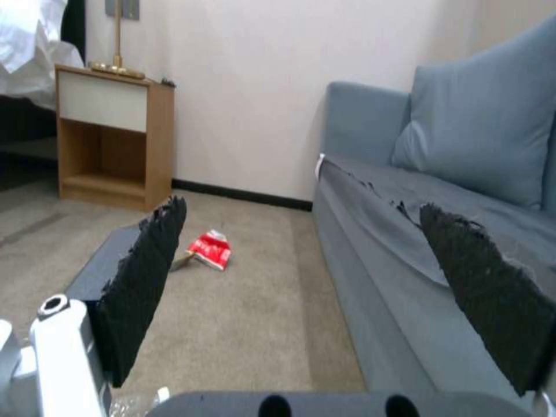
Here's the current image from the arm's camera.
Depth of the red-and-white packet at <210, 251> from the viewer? 1.006 m.
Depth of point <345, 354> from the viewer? 0.721 m.
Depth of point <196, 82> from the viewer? 1.557 m.
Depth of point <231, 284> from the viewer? 0.912 m.
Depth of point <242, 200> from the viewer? 1.681 m.
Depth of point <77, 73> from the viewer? 1.149 m.
